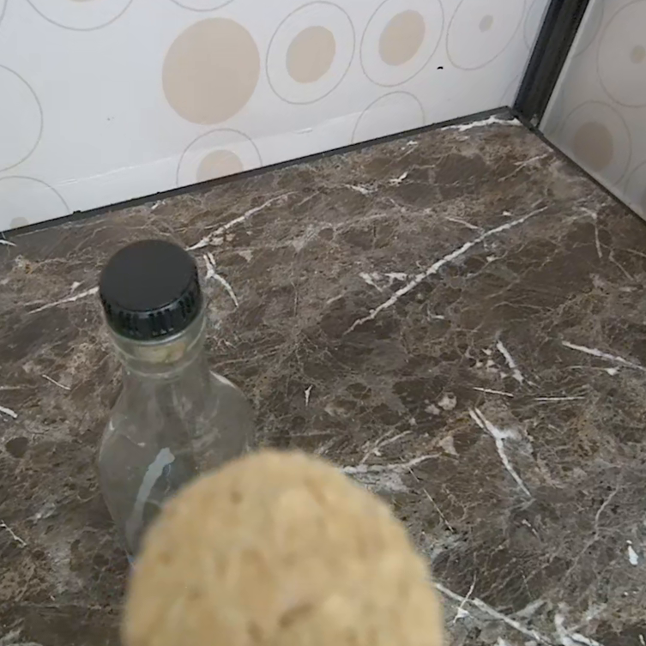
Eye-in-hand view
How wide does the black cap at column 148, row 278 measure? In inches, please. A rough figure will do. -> ~1 inch
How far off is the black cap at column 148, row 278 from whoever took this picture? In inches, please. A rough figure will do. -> ~6 inches
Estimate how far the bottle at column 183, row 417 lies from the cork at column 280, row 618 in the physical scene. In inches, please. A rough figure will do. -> ~6 inches
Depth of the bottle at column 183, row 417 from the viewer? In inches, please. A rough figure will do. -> ~8 inches
